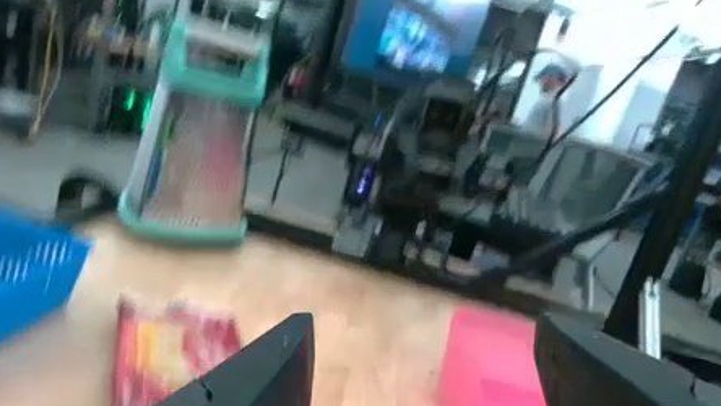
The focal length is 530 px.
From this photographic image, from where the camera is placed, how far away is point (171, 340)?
40.8 cm

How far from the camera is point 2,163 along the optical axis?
327.1 cm

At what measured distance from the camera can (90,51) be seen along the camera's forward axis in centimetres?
405.7

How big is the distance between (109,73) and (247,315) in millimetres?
4164

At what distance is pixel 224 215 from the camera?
26.70 inches

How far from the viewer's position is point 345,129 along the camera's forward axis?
4.041 feet

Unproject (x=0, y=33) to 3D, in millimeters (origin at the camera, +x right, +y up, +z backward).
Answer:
(-2557, 1201, -3868)

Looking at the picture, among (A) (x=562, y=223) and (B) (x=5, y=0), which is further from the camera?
(B) (x=5, y=0)

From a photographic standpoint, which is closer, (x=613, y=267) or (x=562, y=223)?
(x=613, y=267)

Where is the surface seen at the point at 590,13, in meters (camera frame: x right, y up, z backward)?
(1.314, 1.077, -3.034)

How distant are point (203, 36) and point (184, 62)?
0.040 meters

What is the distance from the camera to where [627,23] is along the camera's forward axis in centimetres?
304.4

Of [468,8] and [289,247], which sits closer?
[289,247]

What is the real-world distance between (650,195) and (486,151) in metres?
0.308

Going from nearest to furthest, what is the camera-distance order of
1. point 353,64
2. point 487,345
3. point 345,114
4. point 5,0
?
point 487,345
point 353,64
point 345,114
point 5,0

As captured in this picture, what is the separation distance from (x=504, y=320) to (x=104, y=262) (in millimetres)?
421

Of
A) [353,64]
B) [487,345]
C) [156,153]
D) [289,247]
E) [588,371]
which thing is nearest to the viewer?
[588,371]

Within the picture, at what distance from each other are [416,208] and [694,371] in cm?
48.1

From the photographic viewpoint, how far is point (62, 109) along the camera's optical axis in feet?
13.618

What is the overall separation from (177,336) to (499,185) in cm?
39.3

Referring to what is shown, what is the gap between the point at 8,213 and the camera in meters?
0.456

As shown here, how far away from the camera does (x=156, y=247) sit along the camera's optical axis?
63.2 cm

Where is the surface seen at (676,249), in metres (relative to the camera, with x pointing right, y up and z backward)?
(0.464, -0.068, -0.753)
